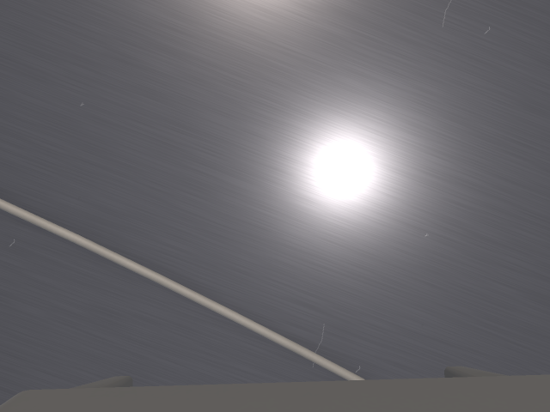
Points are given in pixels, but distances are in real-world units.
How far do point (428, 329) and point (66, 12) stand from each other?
0.232 m

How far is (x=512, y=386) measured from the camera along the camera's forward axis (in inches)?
2.12

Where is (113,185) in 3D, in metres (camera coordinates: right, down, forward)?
(-0.077, -0.010, 0.173)

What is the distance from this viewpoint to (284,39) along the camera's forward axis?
17.2 centimetres

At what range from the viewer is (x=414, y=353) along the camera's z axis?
0.575 ft

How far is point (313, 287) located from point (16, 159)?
0.155 meters

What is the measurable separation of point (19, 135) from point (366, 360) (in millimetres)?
200

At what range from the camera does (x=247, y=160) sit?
0.569 feet

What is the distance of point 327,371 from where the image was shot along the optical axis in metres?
0.175

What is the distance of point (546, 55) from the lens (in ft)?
0.567

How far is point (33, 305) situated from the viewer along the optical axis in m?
0.174

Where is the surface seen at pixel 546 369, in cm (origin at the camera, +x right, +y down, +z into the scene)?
(13.5, 8.2, 17.6)

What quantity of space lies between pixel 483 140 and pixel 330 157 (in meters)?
0.076

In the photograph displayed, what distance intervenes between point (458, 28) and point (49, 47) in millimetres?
197

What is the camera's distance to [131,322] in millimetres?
175

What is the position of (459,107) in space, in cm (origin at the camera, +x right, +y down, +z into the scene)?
(9.0, -4.8, 17.3)

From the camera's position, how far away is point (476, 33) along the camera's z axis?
0.173 m

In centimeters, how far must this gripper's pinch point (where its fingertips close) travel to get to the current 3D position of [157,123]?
12.8

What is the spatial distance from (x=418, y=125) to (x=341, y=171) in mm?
44
